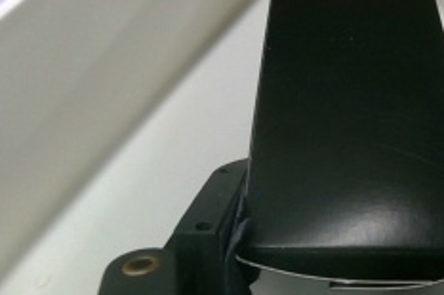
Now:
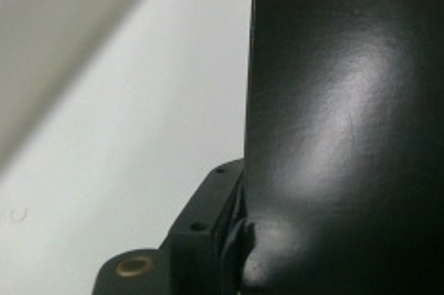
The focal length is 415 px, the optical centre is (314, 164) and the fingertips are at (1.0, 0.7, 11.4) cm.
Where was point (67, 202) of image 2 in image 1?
[85, 270]
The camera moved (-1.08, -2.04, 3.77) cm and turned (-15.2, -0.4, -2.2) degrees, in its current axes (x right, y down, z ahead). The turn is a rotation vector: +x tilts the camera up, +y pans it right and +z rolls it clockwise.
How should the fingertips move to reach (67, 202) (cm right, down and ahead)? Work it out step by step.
Same point in image 1: (85, 270)
Lens distortion: small
With the camera's turn undone = (85, 270) rotated by (15.2, 0.4, 2.2) degrees = (93, 149)
Parallax in y = 149 - 202 = -53 px
Pixels from centre = 149 - 164 = -15 px
Depth = (focal length * move down - pixels from centre * move ahead) / parallax = (415 * (-2.04) - (-15) * 3.77) / (-53) = (-846.6 - (-56.55)) / (-53) = -790.05 / (-53) = 14.9 cm
Right of the camera = (x - centre x) * depth / focal length = (67 - 314) * 14.9 / 415 = -8.9 cm
Down from the camera = (y - centre y) * depth / focal length = (202 - 164) * 14.9 / 415 = 1.4 cm
Offset = (right, down, depth) - fingertips = (-8.9, 1.4, 14.9) - (1.0, 0.7, 11.4) = (-9.9, 0.7, 3.5) cm
Between the fingers? no
